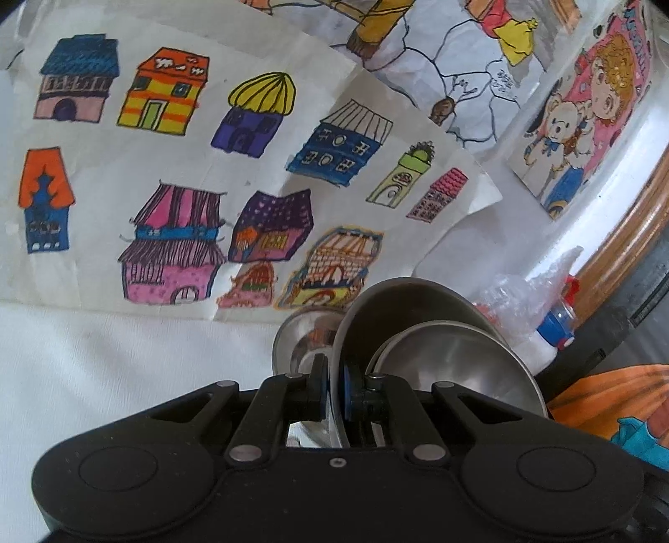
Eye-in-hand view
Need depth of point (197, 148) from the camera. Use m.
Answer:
0.154 meters
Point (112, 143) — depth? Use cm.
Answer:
12.5 centimeters
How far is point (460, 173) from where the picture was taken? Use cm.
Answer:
25.1 centimeters
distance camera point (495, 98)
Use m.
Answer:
0.198 meters
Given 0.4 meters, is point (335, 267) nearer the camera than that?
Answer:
yes
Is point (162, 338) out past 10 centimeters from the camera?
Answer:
yes
